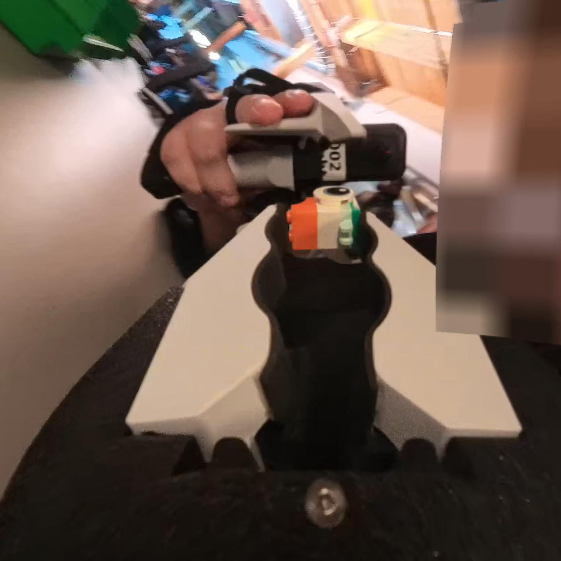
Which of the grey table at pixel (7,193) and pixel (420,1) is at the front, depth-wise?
The grey table at pixel (7,193)
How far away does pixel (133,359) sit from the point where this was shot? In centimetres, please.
Around 8.0 centimetres
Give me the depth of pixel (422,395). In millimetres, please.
Around 67 millimetres
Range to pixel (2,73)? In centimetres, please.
Around 29.8 centimetres
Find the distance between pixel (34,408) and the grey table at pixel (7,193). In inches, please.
Around 4.9 inches
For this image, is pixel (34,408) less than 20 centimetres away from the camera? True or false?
True
